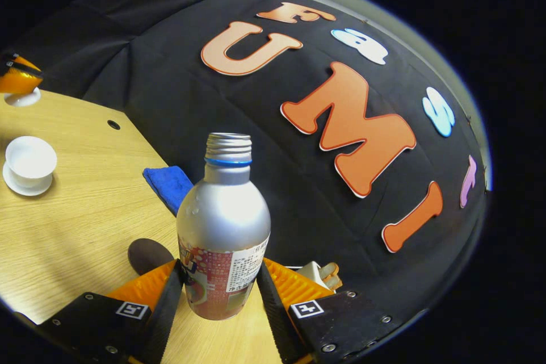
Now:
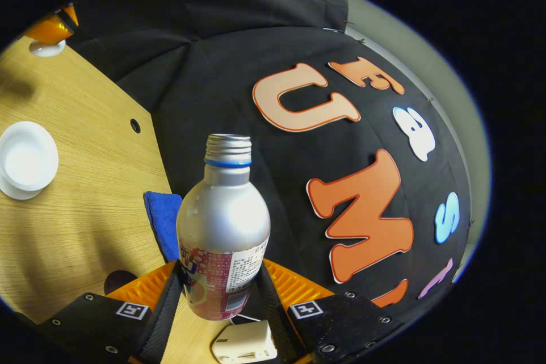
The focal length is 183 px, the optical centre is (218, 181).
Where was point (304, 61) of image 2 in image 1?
[235, 19]
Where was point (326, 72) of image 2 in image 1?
[257, 22]
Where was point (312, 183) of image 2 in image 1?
[284, 106]
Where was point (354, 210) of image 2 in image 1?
[336, 118]
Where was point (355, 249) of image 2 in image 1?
[358, 154]
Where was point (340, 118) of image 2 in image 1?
[285, 50]
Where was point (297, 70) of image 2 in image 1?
[232, 28]
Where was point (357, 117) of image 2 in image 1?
[299, 44]
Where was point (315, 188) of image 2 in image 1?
[290, 110]
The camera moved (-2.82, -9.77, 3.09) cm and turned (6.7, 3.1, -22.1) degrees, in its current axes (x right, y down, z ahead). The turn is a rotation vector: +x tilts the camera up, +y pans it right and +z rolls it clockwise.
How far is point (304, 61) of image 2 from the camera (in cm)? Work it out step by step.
In image 1: (235, 19)
Lens distortion: too large to triangulate
Depth by eye ≈ 53.0 cm
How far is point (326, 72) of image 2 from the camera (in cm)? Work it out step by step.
In image 1: (257, 22)
Lens distortion: too large to triangulate
Depth by eye ≈ 49.5 cm
